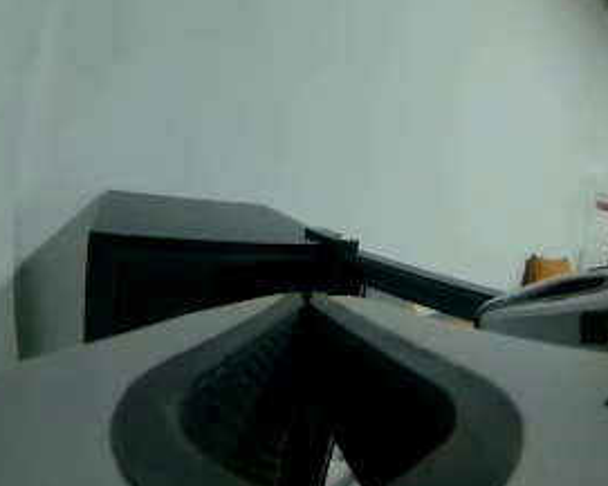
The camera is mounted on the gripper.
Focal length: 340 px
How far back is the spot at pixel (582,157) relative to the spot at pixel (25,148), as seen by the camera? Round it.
1.21 m

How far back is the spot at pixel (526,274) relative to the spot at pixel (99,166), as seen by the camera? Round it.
0.98 m

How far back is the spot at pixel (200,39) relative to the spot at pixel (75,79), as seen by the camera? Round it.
0.09 m

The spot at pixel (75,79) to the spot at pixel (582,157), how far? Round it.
2.54 m

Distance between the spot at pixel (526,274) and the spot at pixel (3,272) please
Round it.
2.03 m

